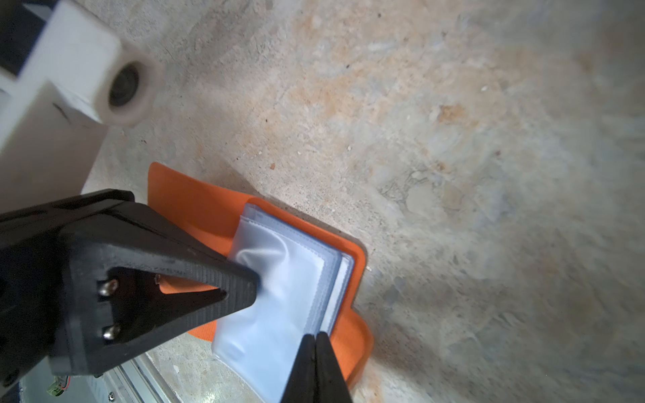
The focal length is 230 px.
Looking at the point at (144, 173) and the point at (418, 188), the one further back is the point at (144, 173).
The point at (533, 63) is at a depth of 7.6 cm.
The estimated depth of the point at (390, 100) from the camera is 9.8 cm.
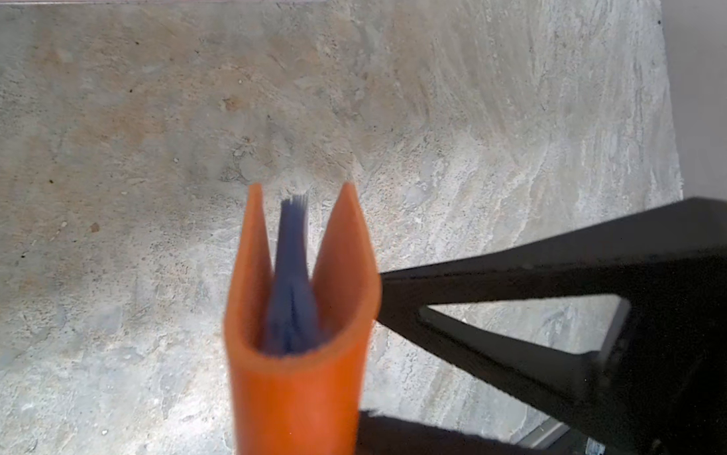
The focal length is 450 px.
Looking at the point at (478, 66) and the point at (487, 287), the one further back is the point at (478, 66).
The point at (248, 24) is at a depth of 22.8 cm.
The estimated depth of the point at (511, 359) from the camera is 13.3 cm.
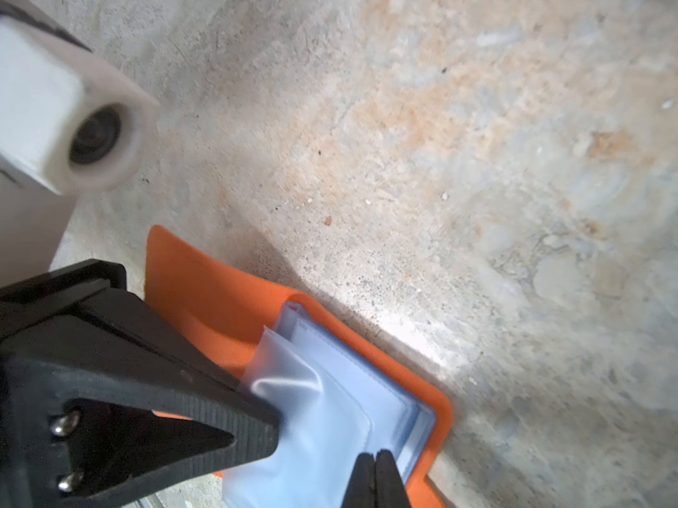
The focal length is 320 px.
Looking at the point at (349, 17) and the point at (674, 298), the one further back is the point at (349, 17).
The point at (498, 142) is at a depth of 9.2 cm.
The estimated depth of the point at (630, 204) from the camera is 7.3 cm.
